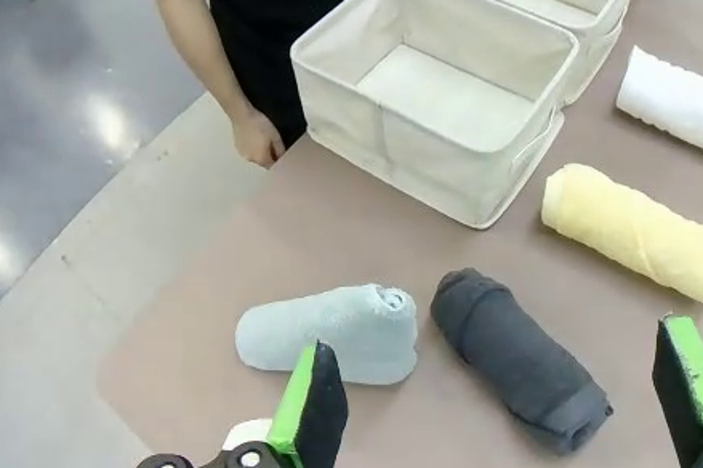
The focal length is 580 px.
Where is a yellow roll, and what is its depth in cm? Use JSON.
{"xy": [689, 257], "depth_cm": 56.5}
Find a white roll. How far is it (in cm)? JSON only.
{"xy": [668, 96], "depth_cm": 70.0}
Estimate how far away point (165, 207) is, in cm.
170.3
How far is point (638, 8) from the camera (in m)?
0.90
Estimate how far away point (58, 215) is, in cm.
170.0
